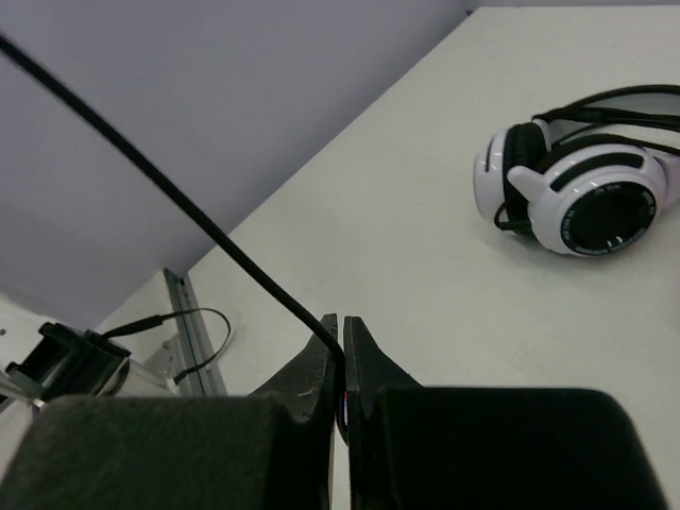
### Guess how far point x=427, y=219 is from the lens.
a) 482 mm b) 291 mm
a)

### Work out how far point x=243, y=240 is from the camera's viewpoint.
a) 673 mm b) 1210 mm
a)

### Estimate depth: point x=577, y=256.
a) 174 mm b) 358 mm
b)

